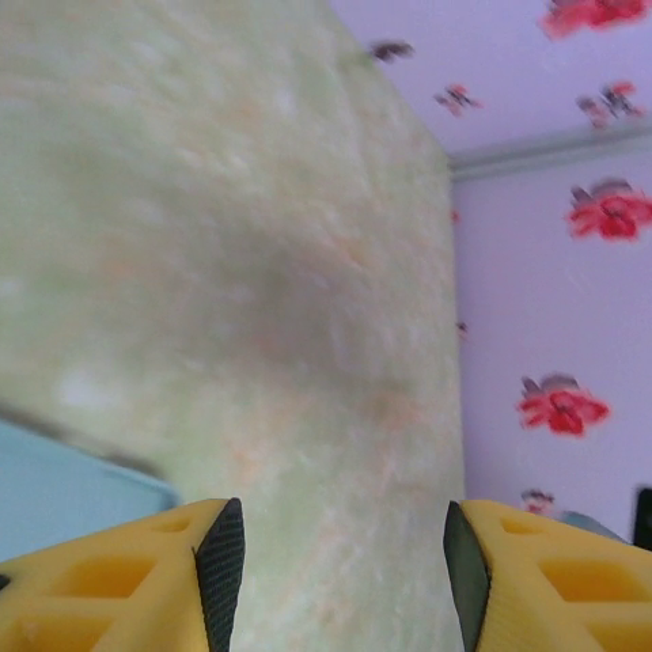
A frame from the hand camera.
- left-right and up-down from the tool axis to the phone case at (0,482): Left by 11.8 centimeters and down by 6.2 centimeters.
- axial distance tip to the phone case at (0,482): 6.0 centimeters.
